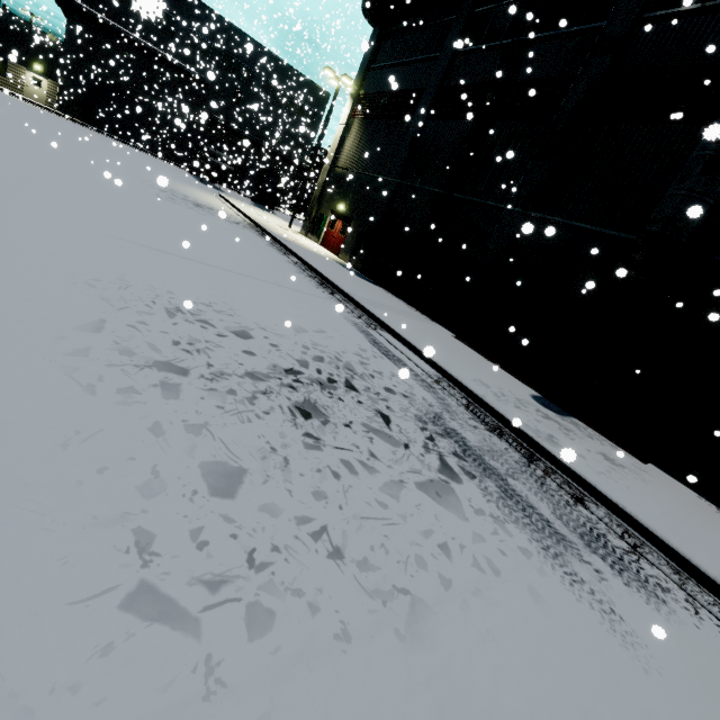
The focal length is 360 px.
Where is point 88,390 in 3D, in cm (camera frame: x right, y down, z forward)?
(-257, 29, 341)

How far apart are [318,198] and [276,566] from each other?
25.5 metres

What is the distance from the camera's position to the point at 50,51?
32.5 metres

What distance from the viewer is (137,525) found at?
245 cm

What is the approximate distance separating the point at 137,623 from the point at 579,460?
7.21m

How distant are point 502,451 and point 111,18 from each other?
4984cm

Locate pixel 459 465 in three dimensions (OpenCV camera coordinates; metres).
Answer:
(1.43, 1.51, 5.17)

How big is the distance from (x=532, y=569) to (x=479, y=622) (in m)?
1.22

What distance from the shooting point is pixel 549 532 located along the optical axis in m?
4.58

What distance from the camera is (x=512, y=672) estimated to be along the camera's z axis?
104 inches

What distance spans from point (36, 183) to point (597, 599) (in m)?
13.9

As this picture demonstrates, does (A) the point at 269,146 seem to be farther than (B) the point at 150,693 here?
Yes

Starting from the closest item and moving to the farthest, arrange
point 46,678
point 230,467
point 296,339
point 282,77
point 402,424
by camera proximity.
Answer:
point 46,678, point 230,467, point 402,424, point 296,339, point 282,77

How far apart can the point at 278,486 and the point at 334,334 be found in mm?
5335

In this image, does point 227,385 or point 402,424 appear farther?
point 402,424

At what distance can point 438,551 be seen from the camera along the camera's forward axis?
344 centimetres

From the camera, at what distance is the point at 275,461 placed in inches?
142

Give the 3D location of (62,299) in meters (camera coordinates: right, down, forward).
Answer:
(-3.85, -0.78, 4.66)

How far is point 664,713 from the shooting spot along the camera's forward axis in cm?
288

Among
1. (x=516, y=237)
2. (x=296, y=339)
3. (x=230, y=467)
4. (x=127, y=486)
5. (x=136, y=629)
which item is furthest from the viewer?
(x=516, y=237)

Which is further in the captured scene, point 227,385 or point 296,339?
point 296,339

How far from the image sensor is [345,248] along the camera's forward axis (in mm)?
21453

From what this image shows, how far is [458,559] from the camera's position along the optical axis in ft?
11.3
